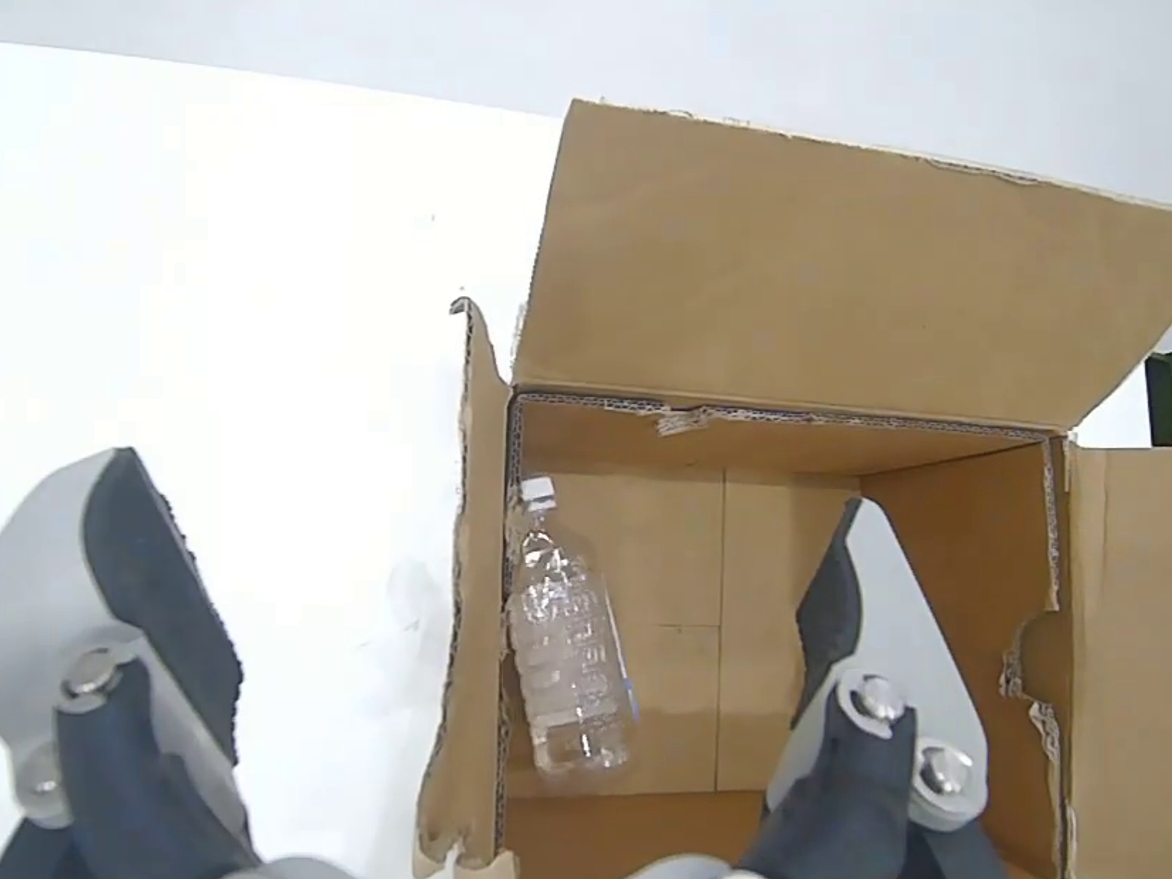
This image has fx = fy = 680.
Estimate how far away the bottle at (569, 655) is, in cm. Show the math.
Real size ~ 19.1 cm
Endpoints: (534, 477), (592, 773)
Size in the image = sqrt((592 - 534)**2 + (773 - 477)**2) = 302 px
Distance from the camera = focal length * real size / size in the image = 680 * 19.1 / 302 = 43.0 cm
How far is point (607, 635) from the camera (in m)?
0.420
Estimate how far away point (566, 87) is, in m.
1.201
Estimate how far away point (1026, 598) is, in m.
0.359
